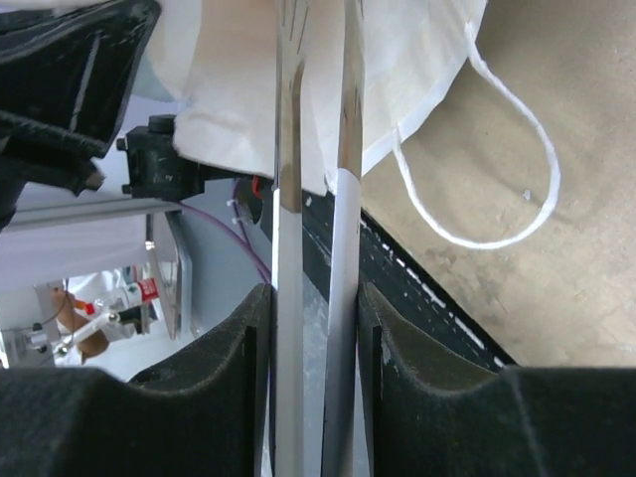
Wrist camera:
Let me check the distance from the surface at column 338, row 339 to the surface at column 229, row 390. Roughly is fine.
3 inches
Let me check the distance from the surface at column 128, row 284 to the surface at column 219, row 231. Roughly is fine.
27 inches
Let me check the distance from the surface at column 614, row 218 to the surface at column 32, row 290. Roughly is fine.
51 inches
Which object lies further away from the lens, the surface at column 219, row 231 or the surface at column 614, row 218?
the surface at column 219, row 231
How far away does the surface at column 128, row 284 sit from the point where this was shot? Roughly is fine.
49 inches
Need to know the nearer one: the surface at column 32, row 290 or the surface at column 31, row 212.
the surface at column 31, row 212
